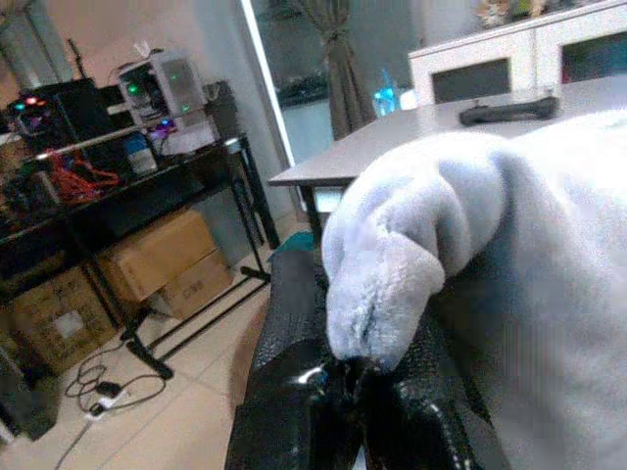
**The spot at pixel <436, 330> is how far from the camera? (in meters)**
approximately 0.069 m

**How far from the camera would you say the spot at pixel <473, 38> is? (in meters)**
approximately 1.095 m

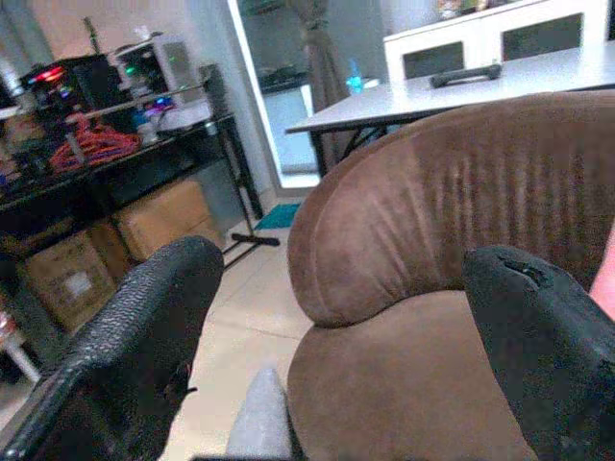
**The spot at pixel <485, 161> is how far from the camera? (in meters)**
approximately 0.770 m

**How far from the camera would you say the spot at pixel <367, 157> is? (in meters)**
approximately 0.849 m

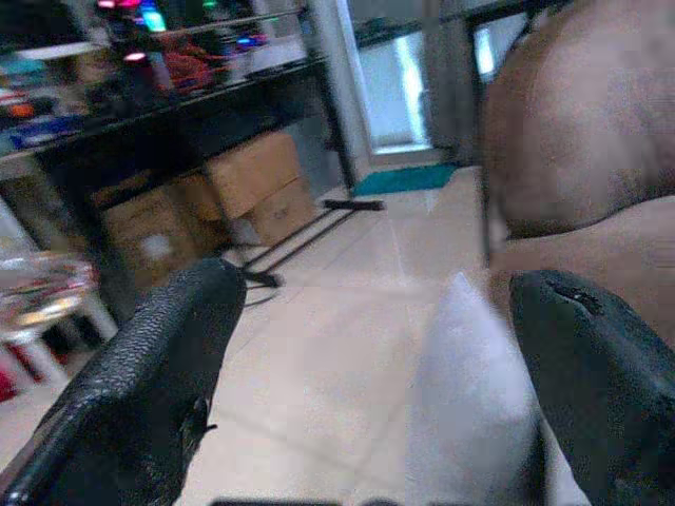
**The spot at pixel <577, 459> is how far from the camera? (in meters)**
approximately 0.077 m

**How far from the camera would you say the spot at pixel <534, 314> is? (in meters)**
approximately 0.091 m

